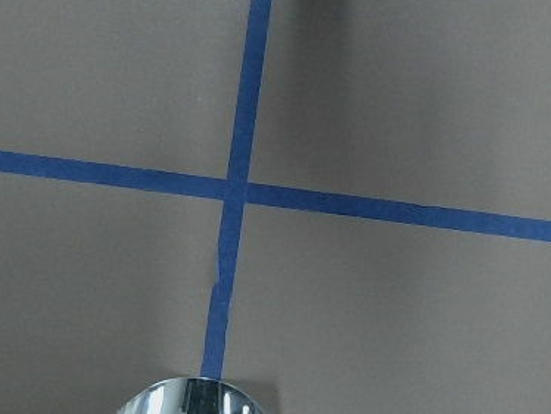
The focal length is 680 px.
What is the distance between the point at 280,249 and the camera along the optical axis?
1.067 ft

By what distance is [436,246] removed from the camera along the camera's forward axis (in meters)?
0.329

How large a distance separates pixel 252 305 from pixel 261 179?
0.061 meters

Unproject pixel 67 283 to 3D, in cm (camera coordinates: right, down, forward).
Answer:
(-9.9, 3.6, 31.9)

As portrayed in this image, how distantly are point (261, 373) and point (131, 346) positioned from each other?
6.3 cm

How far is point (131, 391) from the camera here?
1.040 ft

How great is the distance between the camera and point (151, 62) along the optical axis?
0.329m

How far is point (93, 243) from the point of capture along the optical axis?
1.053 ft

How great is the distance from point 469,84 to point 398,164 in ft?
0.170

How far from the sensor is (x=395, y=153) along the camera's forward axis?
0.331 metres

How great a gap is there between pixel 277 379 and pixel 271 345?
1.6 centimetres

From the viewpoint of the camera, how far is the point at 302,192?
32.8 cm

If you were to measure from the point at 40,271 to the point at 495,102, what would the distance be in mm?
233

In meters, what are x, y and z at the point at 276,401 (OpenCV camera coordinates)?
(0.000, 0.093, 0.320)

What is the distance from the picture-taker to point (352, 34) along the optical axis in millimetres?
335

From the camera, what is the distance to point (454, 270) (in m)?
0.329

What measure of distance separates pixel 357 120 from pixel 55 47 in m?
0.148

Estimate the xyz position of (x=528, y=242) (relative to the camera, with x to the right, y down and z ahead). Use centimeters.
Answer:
(12.2, 1.7, 33.1)
